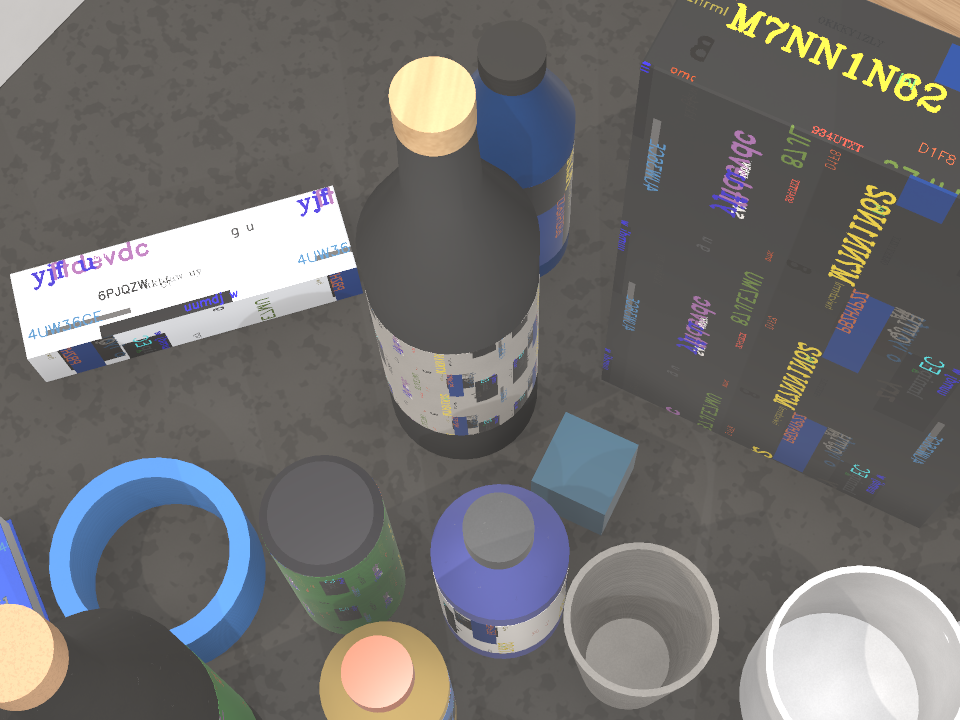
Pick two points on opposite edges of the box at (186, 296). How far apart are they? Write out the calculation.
Real size ≈ 5.8 cm
Endpoints: (169, 230), (198, 338)
Size in pixels = √((198 - 169)² + (338 - 230)²) = 112 px
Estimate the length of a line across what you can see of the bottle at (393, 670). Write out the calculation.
Real size ≈ 5.4 cm
Endpoints: (322, 670), (447, 670)
Size in pixels = 447 - 322 = 125 px
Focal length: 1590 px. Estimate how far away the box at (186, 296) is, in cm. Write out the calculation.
Distance from the camera = focal length · real size / size in pixels = 1590 · 5.8 / 112 = 82.3 cm
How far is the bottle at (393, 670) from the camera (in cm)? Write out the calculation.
Distance from the camera = focal length · real size / size in pixels = 1590 · 5.4 / 125 = 68.7 cm
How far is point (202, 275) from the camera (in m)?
0.816
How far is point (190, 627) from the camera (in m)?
0.739
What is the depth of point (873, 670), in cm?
76.7
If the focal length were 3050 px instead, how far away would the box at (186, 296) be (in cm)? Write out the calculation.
Distance from the camera = focal length · real size / size in pixels = 3050 · 5.8 / 112 = 157.9 cm
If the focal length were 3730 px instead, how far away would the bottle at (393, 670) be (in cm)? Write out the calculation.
Distance from the camera = focal length · real size / size in pixels = 3730 · 5.4 / 125 = 161.1 cm
